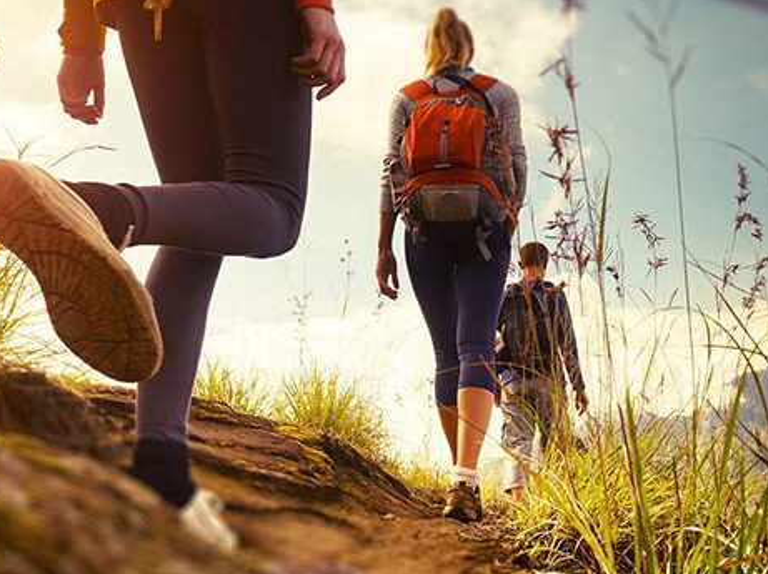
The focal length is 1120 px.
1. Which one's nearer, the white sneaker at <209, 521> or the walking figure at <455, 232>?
white sneaker
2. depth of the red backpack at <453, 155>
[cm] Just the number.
372.0
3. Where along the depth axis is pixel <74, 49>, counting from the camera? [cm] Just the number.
265.2
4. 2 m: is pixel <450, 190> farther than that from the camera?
Yes
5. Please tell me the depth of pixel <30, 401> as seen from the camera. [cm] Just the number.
205.4
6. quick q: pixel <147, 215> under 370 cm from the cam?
Yes
